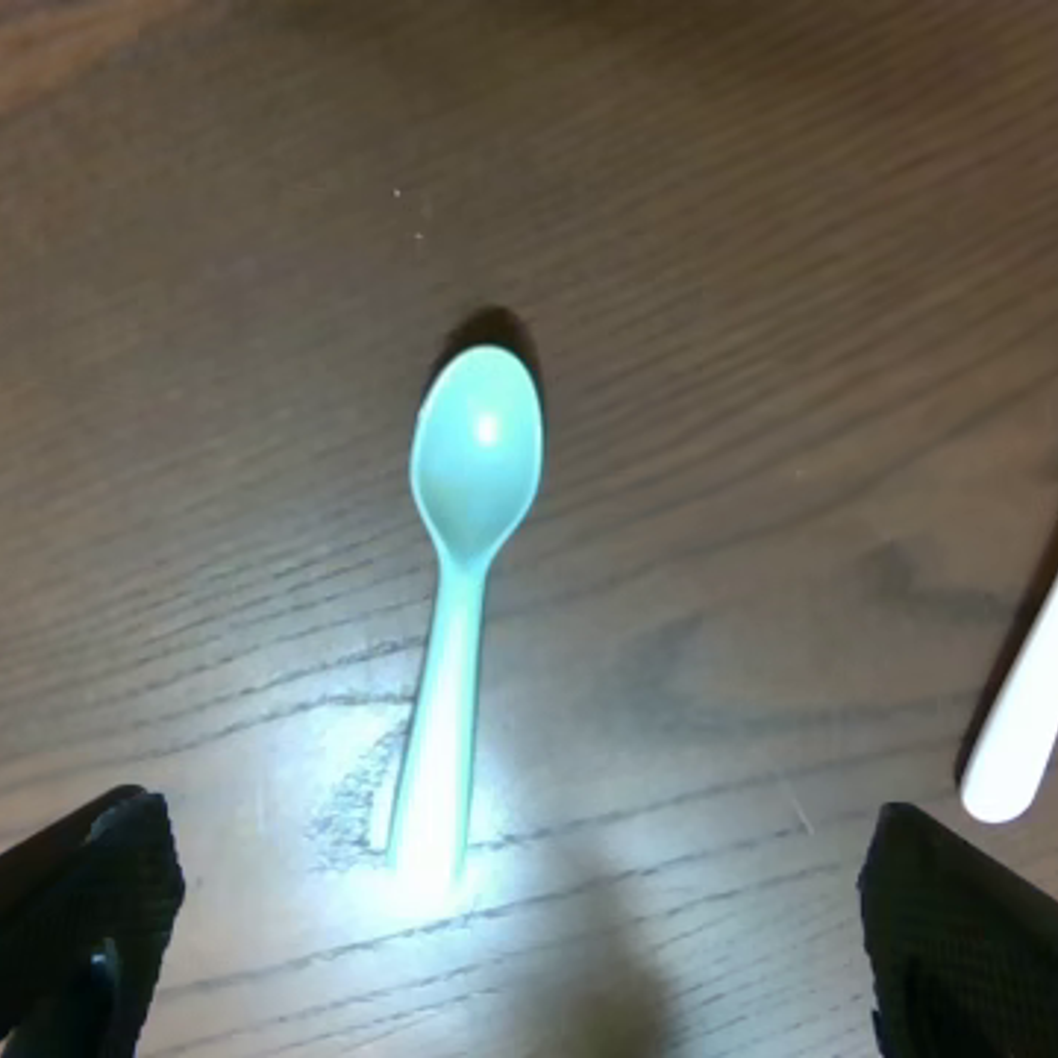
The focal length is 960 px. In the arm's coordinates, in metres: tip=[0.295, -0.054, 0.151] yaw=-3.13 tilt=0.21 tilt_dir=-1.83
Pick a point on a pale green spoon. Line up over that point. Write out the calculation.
Pale green spoon: pixel (477, 421)
Going straight down, the gripper lands at: (474, 530)
Error right in the image ≈ 0.001 m
Error up in the image ≈ 0.028 m
Image right, in the arm's axes = (cos(yaw), sin(yaw)) = (cos(-3.13), sin(-3.13)) = (-1.000, -0.012)
Image up, in the arm's axes = (-sin(yaw), cos(yaw)) = (0.012, -1.000)
Move = error right × image right + error up × image up = 0.001 × (-1.000, -0.012) + 0.028 × (0.012, -1.000) = (-0.001, -0.028) m
Target = tip + move = (0.295, -0.054) + (-0.001, -0.028) = (0.294, -0.082) m
Length of the move = √((-0.001)² + (-0.028)²) = 0.028 m
Lined up already (within 0.02 m)? 0.028 ≥ 0.02, so no
